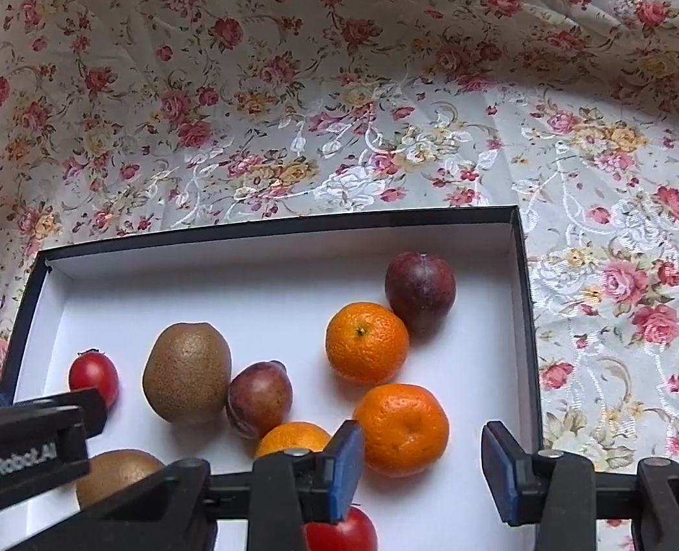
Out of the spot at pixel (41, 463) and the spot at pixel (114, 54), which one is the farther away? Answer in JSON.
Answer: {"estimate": "spot at pixel (114, 54)"}
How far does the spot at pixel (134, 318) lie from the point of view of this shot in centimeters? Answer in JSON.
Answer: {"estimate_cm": 30.1}
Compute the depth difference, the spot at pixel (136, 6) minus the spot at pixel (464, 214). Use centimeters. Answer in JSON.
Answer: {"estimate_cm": 9.3}
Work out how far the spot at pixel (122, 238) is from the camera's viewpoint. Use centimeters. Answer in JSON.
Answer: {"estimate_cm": 28.2}
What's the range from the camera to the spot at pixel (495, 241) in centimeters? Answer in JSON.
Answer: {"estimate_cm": 24.6}
